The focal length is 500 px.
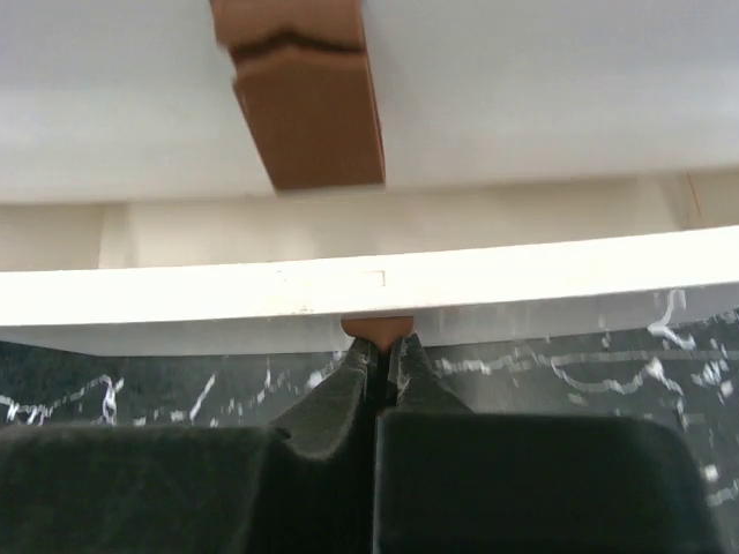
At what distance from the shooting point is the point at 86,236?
20.6 cm

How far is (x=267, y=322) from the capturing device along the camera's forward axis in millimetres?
128

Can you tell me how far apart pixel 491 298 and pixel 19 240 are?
6.10 inches

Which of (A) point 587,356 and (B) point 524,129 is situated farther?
(A) point 587,356

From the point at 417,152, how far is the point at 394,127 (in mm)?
10

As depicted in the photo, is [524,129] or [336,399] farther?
[524,129]

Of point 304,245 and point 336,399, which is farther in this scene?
point 304,245

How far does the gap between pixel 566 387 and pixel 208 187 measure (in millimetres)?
139

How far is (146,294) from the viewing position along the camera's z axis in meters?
0.124

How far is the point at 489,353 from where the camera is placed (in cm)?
18.6

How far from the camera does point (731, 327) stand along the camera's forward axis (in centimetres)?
17.6

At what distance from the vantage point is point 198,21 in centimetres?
9.1

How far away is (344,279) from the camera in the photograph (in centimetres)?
11.9

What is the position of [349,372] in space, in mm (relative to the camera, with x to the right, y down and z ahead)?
(-4, 20, 106)

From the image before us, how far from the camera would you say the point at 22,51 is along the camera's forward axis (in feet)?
0.325

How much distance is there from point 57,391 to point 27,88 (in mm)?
138

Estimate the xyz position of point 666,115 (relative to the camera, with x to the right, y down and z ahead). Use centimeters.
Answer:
(6.7, -3.6, 10.7)
